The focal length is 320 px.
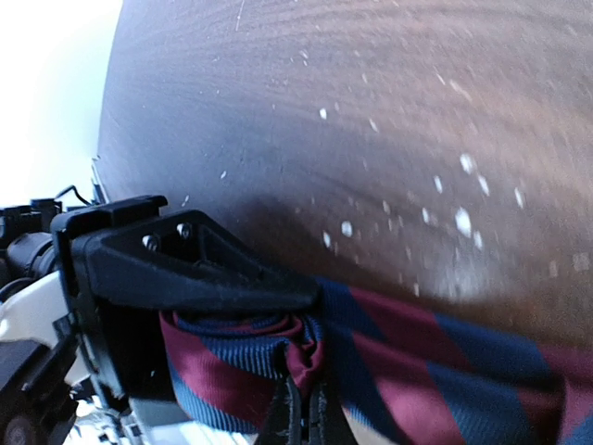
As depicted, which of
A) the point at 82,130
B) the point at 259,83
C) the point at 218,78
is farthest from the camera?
the point at 82,130

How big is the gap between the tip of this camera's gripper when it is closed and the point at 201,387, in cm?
3.5

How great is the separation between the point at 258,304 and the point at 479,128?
0.08 meters

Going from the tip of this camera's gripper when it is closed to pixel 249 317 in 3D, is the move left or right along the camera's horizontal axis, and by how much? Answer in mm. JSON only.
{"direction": "left", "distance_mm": 19}

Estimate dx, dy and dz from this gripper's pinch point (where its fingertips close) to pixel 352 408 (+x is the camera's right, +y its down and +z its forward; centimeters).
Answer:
(1.7, 1.2, 0.5)

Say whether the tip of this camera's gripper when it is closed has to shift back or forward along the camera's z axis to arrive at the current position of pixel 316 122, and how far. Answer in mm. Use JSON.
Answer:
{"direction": "forward", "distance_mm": 19}

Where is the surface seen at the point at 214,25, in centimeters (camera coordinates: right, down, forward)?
(-5.3, -12.0, 16.2)

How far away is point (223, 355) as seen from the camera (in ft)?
0.29

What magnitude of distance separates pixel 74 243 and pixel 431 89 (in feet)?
0.43

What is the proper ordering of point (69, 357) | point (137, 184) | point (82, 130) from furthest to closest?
point (82, 130) → point (137, 184) → point (69, 357)

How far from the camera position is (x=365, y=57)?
0.09 meters

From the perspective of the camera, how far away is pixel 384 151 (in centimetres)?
9.2

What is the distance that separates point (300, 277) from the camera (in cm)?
11.1

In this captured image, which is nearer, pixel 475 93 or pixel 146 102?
pixel 475 93

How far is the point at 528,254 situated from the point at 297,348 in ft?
0.23

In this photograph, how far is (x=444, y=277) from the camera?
8.0 cm

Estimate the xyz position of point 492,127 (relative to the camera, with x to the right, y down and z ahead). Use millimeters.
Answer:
(49, -24, 67)

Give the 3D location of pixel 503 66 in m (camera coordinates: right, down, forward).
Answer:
(0.052, -0.039, 0.062)

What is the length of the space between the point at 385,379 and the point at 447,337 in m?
0.02

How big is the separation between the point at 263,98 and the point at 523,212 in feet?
0.36

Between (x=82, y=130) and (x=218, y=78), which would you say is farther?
(x=82, y=130)

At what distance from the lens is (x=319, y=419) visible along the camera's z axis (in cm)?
6.6

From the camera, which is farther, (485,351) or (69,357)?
(69,357)

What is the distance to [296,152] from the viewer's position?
0.12m

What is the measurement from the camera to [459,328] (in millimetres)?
75

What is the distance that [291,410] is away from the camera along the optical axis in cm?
7.0

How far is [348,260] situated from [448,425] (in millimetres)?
63
